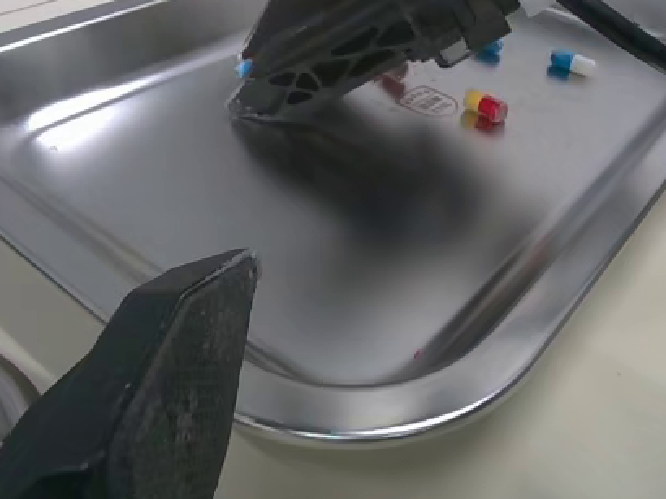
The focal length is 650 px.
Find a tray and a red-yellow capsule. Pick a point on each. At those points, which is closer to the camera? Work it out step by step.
Tray: at (428, 244), depth ≈ 18.6 cm
Red-yellow capsule: at (488, 106), depth ≈ 24.3 cm
Compare the depths: 18.6 < 24.3
Answer: tray
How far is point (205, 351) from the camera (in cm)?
7.9
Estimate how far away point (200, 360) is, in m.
0.077
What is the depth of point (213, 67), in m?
0.262
